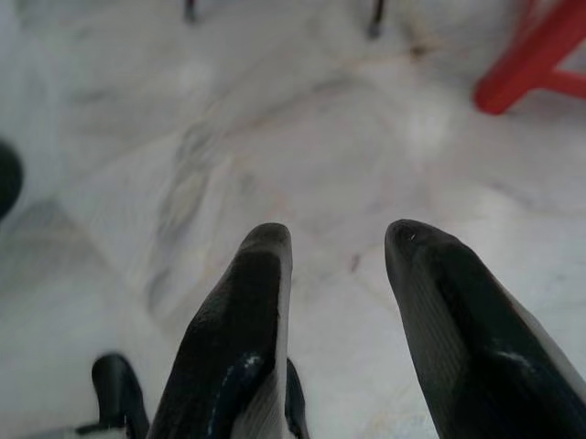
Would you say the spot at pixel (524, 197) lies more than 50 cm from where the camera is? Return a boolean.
true

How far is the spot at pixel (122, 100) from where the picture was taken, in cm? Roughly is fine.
84

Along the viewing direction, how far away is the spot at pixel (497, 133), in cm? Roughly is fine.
82

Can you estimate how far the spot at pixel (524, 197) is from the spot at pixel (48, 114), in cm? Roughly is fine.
108

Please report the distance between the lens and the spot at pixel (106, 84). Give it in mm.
857

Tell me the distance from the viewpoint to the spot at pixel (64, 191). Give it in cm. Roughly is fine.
81

